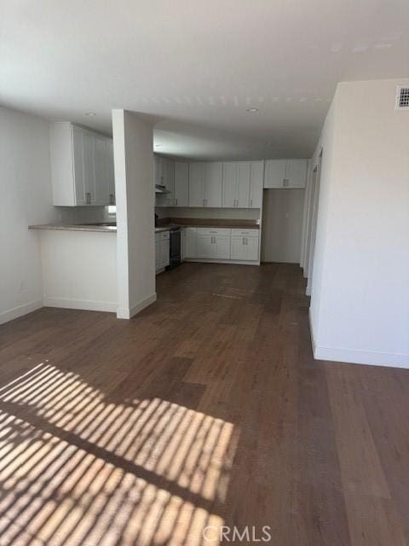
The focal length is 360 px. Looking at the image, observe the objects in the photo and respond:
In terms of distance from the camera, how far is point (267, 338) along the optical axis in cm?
397

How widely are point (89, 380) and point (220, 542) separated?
176cm

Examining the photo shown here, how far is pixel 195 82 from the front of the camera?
308 cm

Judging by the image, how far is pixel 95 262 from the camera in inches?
188

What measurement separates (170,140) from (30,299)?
3216mm

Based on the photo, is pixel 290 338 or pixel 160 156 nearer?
pixel 290 338

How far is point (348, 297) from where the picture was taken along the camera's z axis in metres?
3.29

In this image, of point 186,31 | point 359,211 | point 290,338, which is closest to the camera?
point 186,31

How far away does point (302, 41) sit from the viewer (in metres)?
2.29

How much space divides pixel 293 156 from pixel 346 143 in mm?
4782

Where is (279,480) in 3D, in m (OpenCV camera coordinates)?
(0.40, 1.11, 1.93)

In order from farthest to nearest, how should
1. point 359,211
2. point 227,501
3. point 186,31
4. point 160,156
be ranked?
point 160,156 > point 359,211 > point 186,31 > point 227,501

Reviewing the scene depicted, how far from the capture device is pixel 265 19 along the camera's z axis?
79.7 inches

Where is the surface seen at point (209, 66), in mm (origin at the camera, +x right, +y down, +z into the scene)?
(35, -1552, 2717)

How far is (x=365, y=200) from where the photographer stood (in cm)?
313

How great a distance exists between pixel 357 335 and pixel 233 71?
98.8 inches

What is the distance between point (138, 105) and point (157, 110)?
24 cm

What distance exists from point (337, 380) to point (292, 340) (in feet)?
2.93

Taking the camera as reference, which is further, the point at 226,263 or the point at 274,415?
the point at 226,263

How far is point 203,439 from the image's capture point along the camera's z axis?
2.25 metres

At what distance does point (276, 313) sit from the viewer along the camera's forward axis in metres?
4.89

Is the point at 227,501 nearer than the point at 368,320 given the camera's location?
Yes

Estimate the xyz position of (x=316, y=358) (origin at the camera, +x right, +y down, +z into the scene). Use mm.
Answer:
(1066, 814, 3439)
